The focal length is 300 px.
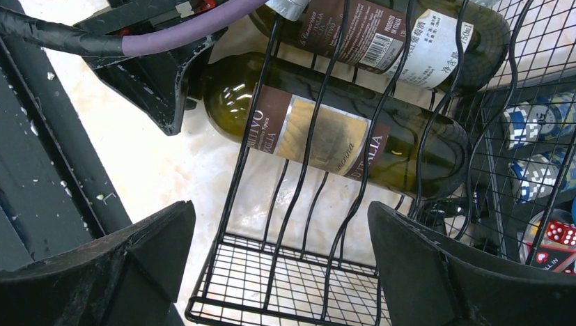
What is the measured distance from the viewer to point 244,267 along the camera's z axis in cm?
32.4

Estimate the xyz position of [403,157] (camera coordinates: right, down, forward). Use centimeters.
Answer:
(9.2, -0.5, 24.0)

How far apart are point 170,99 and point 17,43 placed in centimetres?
19.0

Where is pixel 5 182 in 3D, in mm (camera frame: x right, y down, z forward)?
(-276, 19, 290)

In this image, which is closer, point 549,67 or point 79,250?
point 79,250

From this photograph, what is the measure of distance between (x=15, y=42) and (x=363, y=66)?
0.32m

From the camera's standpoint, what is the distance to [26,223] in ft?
0.97

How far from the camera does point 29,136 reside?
0.29 m

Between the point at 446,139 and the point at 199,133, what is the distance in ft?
0.74

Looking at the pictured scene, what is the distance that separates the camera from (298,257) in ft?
1.07

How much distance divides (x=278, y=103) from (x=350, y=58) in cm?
7.4

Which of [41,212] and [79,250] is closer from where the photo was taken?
[79,250]

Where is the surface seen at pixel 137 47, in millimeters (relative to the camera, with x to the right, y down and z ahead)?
(-63, -48, 125)

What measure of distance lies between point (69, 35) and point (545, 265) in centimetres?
41.3

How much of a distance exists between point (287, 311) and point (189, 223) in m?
0.25

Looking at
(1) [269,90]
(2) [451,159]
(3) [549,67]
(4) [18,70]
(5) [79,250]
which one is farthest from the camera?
(3) [549,67]

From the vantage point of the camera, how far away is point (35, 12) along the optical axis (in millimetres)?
277

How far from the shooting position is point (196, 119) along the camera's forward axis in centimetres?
30.0

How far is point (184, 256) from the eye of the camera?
13.5 cm

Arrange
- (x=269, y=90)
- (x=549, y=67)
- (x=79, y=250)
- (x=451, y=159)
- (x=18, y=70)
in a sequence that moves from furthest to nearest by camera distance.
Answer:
(x=549, y=67) → (x=18, y=70) → (x=451, y=159) → (x=269, y=90) → (x=79, y=250)

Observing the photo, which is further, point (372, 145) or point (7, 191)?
point (7, 191)

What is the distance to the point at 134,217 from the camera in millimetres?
308

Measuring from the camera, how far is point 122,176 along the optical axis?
301 mm
